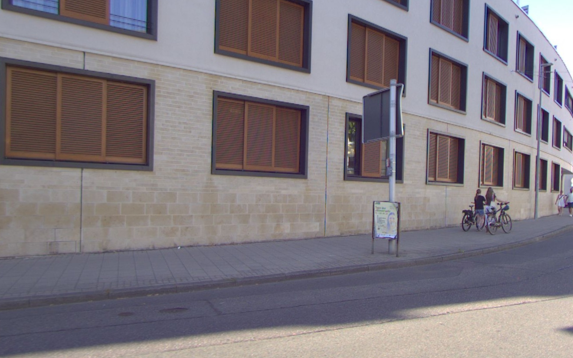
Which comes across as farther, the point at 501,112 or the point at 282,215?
the point at 501,112

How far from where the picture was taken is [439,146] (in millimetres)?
17499

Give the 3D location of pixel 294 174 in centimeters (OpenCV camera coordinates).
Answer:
(26, -13, 1251)

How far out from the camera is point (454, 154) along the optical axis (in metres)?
18.3

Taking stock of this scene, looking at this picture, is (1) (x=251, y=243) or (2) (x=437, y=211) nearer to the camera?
(1) (x=251, y=243)

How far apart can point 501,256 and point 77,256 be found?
9.34 metres

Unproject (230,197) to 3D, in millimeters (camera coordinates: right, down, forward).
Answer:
(-1462, 471, 11384)

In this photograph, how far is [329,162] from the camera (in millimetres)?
13267

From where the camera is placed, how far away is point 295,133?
1283 centimetres

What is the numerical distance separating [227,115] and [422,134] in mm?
8203

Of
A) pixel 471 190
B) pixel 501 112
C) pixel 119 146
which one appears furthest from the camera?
pixel 501 112

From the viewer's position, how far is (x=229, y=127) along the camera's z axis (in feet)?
38.2

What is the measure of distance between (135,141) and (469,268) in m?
7.91

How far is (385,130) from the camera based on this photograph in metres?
10.6

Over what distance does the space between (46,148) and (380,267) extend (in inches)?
295

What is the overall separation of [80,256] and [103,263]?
88 cm

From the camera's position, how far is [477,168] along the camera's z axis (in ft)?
65.0

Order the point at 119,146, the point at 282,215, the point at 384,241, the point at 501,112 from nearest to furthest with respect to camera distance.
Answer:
the point at 119,146 → the point at 384,241 → the point at 282,215 → the point at 501,112

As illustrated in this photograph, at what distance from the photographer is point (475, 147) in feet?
62.7

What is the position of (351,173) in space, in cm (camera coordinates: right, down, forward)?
(211, -18, 1375)

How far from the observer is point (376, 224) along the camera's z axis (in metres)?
10.3

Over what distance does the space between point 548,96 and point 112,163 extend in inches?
1130
